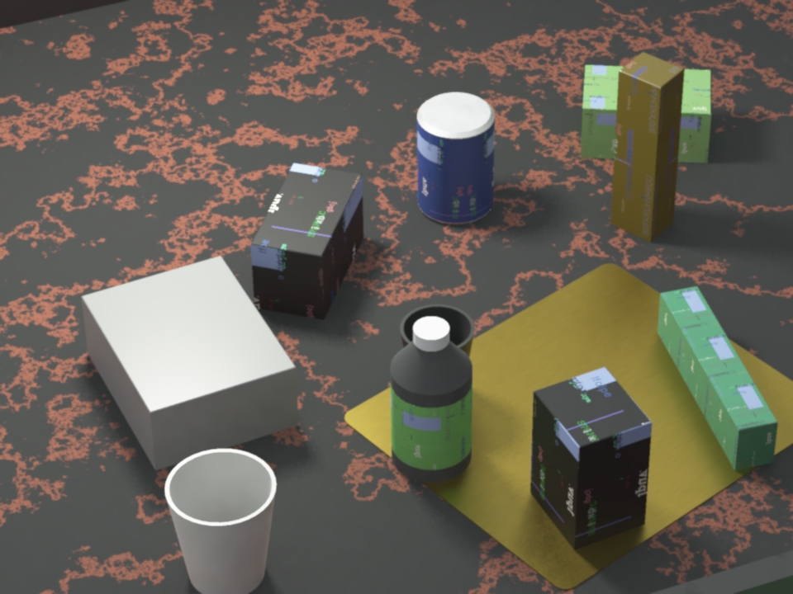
Check whether the distance from the camera to the box at pixel (x=590, y=457) is below 3.5 m.
Yes.
Distance from the bottle at pixel (x=431, y=405) to the can at pixel (x=455, y=157)?
0.36 m.
What is the depth value of the surface at (x=574, y=450)?
2.07 m.
What is the depth value of the bottle at pixel (x=431, y=405)?
2.15 m.
The surface at (x=362, y=575) or the surface at (x=182, y=254): which one is nearer the camera?
The surface at (x=362, y=575).
What distance is the can at pixel (x=455, y=157) from the camera at?
2.43 m.
What's the depth to the surface at (x=259, y=35)?
2.75 m.
How far off is the box at pixel (x=590, y=457) from the surface at (x=187, y=420)?
0.36 m.
